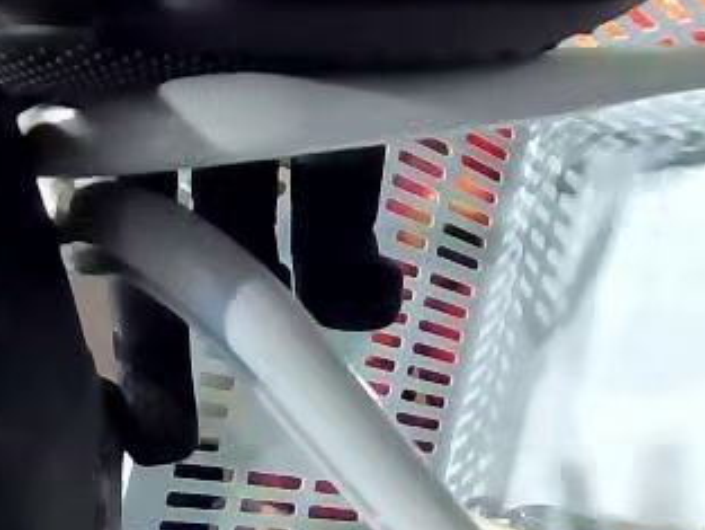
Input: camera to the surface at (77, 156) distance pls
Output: The estimated depth of the surface at (77, 156) from the camera is 6.8 cm.
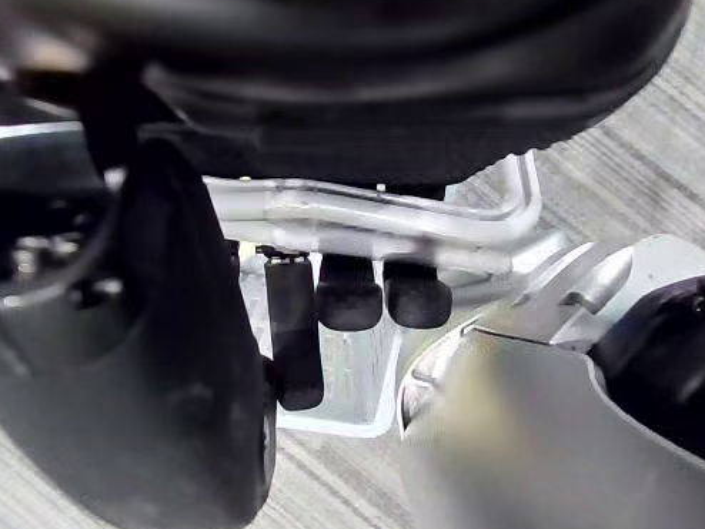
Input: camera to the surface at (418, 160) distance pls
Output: The estimated depth of the surface at (418, 160) from the camera is 6.5 cm.
